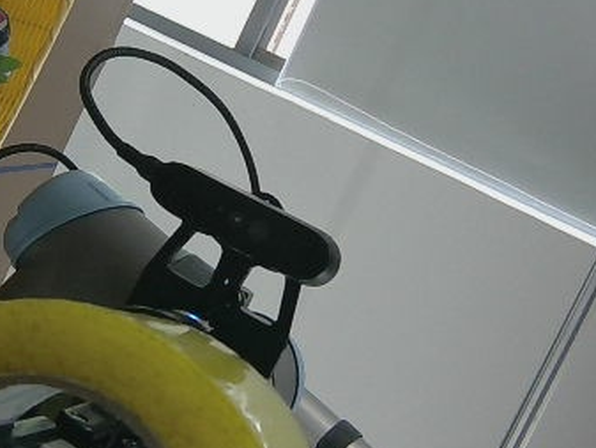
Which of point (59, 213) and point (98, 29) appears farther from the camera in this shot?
point (98, 29)

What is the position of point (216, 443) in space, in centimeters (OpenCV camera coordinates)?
(-1.8, 4.8, 18.3)

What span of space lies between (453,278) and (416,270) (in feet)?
0.378

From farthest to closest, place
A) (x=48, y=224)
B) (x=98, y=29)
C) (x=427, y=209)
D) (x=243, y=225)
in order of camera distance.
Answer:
(x=427, y=209), (x=98, y=29), (x=48, y=224), (x=243, y=225)

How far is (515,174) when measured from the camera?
2620mm

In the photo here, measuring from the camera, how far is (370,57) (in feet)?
8.548

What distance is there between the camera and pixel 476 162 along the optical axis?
2.621 meters

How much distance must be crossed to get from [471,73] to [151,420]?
2529mm

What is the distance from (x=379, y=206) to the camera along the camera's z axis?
2.585 m

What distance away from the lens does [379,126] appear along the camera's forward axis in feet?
8.607

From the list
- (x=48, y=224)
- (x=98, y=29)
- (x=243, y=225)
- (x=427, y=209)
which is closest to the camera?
(x=243, y=225)

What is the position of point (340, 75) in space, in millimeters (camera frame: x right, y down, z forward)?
(137, -476, 2618)

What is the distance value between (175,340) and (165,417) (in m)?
0.017

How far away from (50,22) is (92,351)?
79.0 cm

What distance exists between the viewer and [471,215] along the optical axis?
101.44 inches

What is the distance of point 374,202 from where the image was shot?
258.5 cm

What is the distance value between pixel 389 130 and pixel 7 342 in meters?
2.487

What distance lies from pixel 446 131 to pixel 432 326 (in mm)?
608

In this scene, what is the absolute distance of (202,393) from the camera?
18.5 cm

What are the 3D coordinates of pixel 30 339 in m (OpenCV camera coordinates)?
(-0.060, 0.026, 0.183)

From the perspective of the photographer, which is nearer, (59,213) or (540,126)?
(59,213)

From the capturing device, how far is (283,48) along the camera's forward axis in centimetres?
278.2

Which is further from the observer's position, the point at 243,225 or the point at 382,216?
the point at 382,216
